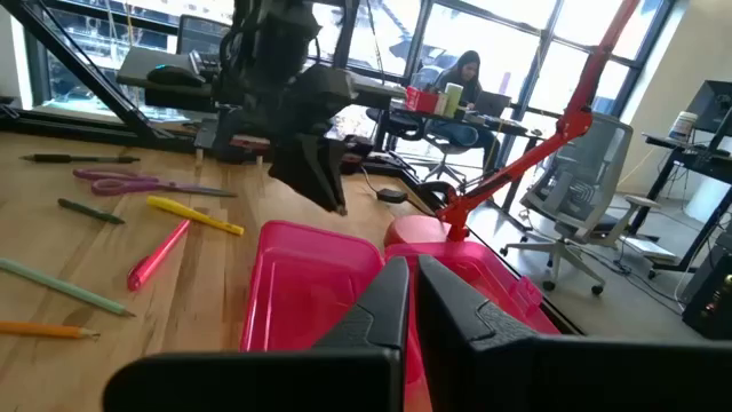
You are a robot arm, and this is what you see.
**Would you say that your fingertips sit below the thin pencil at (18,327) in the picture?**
No.

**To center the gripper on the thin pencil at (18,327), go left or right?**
Left.

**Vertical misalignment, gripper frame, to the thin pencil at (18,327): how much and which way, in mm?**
Down 122 millimetres.

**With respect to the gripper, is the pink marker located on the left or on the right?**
Left.

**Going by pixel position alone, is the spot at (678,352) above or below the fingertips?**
Below.

